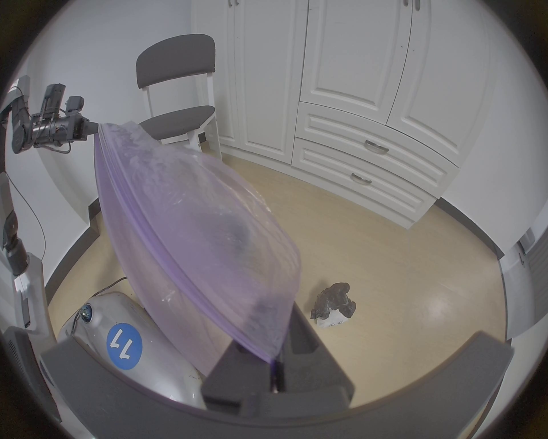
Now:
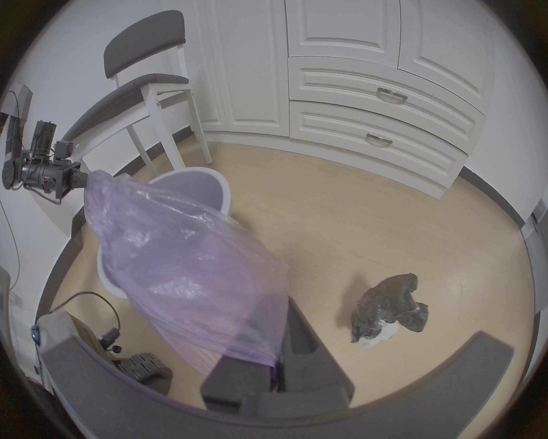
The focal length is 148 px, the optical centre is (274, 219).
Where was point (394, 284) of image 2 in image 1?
[336, 286]
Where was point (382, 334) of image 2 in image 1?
[331, 318]
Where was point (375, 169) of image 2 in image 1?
[356, 200]
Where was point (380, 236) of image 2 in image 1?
[346, 255]
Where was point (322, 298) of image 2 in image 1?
[297, 291]
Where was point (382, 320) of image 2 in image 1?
[329, 307]
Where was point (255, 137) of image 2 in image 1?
[262, 158]
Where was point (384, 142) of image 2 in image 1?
[365, 182]
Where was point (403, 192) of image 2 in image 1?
[376, 222]
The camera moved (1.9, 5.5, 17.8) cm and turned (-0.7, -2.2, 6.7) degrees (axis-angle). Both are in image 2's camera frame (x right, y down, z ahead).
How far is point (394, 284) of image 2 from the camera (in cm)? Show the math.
In image 1: (336, 286)
Lens distortion: too large to triangulate
Depth: about 17.4 cm
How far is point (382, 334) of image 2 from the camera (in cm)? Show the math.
In image 1: (331, 318)
Lens distortion: too large to triangulate
Depth: about 18.8 cm
